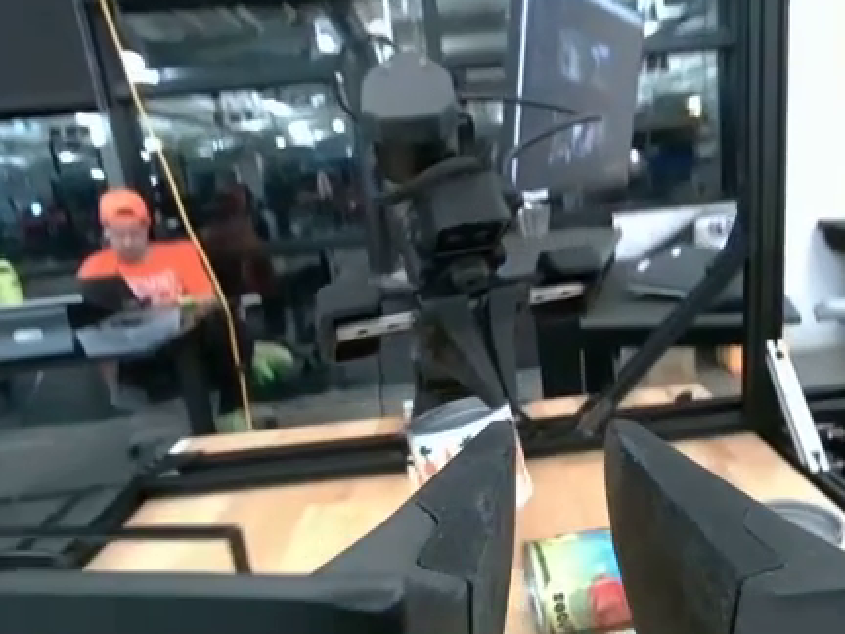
How far in front of the end effector tip, along its axis, is the can at (578,599)? A rough figure will do. -> roughly 25 centimeters
If I want the jaws centered on the can at (578,599) vertically in the wrist view, how far up or down do I go? A rough figure will do. -> down 26 centimeters
The can at (578,599) right of the gripper? -> yes
